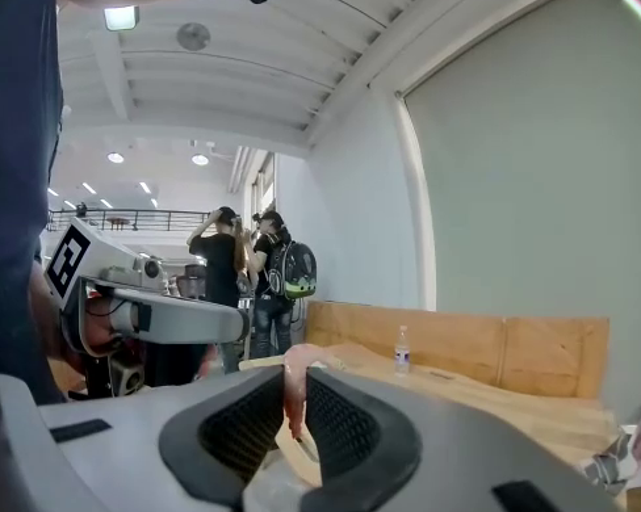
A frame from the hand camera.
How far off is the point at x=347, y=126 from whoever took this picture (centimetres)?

170.6cm from the camera.

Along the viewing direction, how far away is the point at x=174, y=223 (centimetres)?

It's roughly 616.2cm from the lens.

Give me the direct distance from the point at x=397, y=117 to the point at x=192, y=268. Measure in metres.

Approximately 2.623m.

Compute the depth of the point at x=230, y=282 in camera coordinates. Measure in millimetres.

Somewhere near 1526mm.

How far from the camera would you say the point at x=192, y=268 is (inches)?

Around 86.2in.

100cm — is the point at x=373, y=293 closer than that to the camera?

nope

